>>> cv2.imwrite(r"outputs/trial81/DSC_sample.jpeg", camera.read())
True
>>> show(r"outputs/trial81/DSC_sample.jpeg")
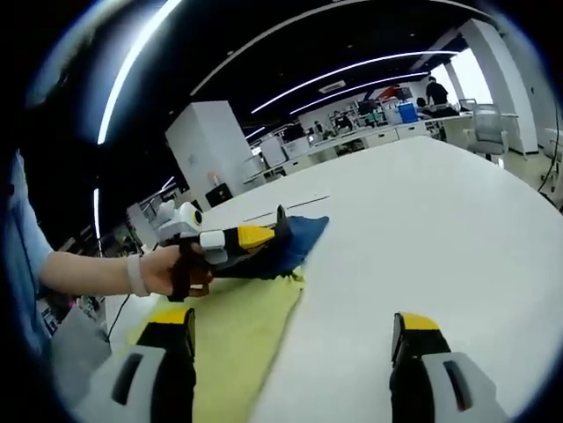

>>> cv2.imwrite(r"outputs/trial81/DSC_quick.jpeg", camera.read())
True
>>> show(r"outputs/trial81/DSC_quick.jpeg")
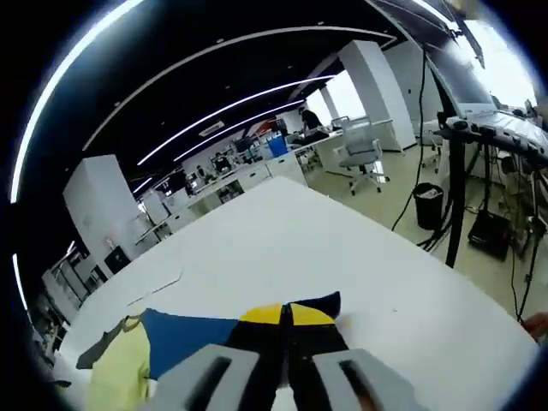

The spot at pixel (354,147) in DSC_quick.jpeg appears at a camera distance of 2.13m.
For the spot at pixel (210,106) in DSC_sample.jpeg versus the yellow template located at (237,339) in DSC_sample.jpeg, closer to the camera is the yellow template located at (237,339) in DSC_sample.jpeg.
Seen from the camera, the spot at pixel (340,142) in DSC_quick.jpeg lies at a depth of 2.50m.
